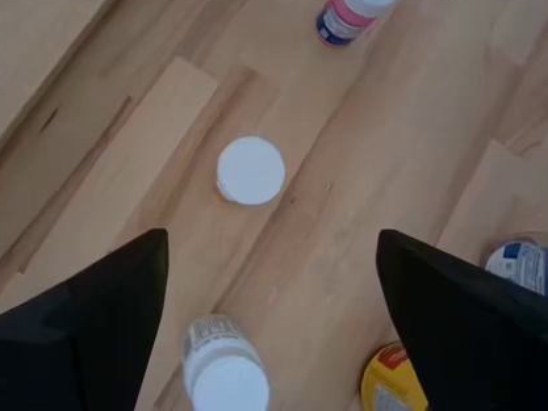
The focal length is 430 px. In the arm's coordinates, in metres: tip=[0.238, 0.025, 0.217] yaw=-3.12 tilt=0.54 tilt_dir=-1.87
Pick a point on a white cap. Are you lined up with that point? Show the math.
White cap: at (251, 163)
Going straight down, the gripper lands at: (201, 249)
Gap right in the image ~ 0.026 m
Gap up in the image ~ 0.055 m
Image right, in the arm's axes = (cos(yaw), sin(yaw)) = (cos(-3.12), sin(-3.12)) = (-1.000, -0.022)
Image up, in the arm's axes = (-sin(yaw), cos(yaw)) = (0.022, -1.000)
Move = gap right * image right + gap up * image up = 0.026 * (-1.000, -0.022) + 0.055 * (0.022, -1.000) = (-0.025, -0.056) m
Target = tip + move = (0.238, 0.025) + (-0.025, -0.056) = (0.213, -0.031) m
Distance to move = sqrt((-0.025)**2 + (-0.056)**2) = 0.061 m
Lined up (within 0.02 m)? 0.061 >= 0.02, so no
